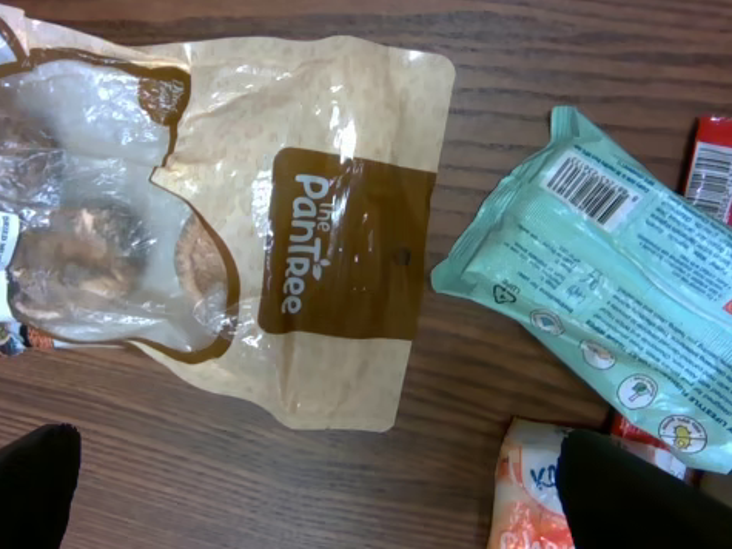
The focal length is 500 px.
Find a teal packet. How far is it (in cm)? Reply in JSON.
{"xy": [661, 303], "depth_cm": 16.7}
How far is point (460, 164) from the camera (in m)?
0.197
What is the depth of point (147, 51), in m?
0.197
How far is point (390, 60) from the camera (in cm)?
18.9
